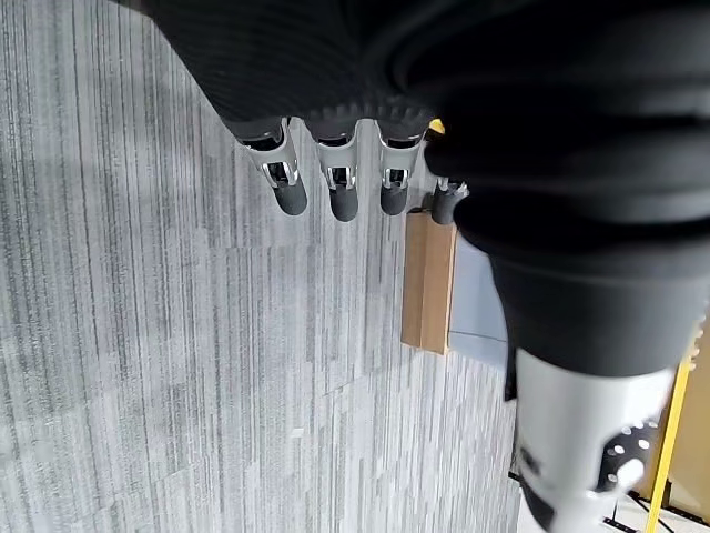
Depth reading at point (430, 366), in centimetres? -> 126.0 centimetres
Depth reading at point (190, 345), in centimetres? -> 60.3 centimetres
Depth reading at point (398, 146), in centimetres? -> 14.0 centimetres
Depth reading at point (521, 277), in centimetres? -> 6.4 centimetres
